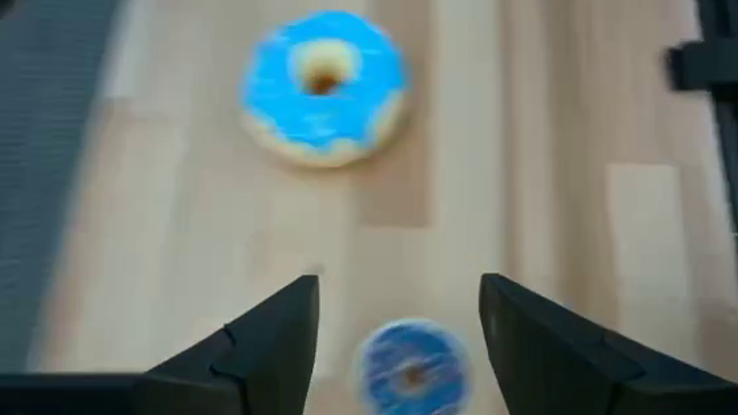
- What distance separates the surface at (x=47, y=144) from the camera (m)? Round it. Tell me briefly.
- Depth: 0.24 meters.
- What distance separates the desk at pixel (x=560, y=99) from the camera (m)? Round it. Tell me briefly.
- Depth: 0.23 meters.
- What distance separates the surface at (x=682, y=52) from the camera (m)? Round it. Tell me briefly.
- Depth: 0.23 meters.
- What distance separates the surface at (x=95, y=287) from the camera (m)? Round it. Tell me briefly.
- Depth: 0.22 meters.
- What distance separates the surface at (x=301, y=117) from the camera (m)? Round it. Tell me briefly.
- Depth: 0.21 meters.
